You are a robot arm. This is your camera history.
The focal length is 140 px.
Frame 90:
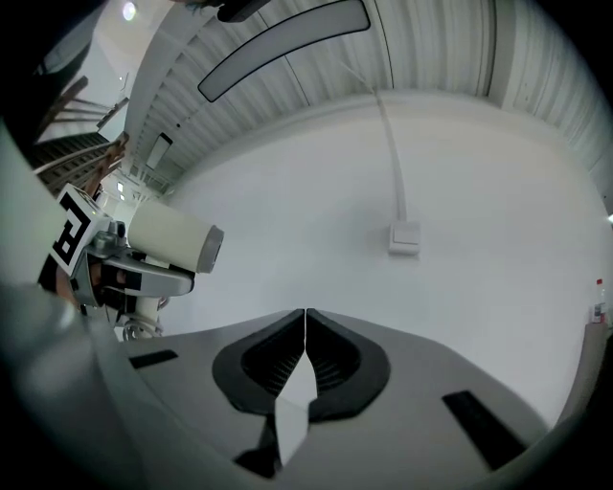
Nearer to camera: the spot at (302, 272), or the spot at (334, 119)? the spot at (302, 272)
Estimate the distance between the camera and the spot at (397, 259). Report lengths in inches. about 14.4 in
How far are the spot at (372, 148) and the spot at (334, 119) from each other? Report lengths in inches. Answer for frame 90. about 17.4 in
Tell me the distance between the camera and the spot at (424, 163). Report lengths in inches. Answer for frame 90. about 16.6 in
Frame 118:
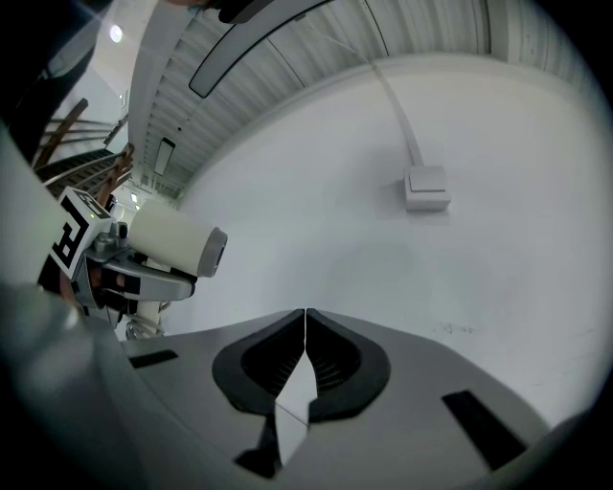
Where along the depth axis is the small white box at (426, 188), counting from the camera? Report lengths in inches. about 8.2 in
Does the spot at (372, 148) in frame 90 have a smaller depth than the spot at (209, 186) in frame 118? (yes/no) yes
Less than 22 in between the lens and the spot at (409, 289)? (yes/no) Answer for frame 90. yes
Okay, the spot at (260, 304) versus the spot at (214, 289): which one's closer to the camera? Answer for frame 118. the spot at (260, 304)
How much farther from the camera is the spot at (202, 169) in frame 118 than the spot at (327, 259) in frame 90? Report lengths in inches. 53.8 in
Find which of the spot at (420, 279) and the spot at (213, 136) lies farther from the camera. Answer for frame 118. the spot at (213, 136)
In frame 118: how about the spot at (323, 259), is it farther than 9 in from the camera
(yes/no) yes
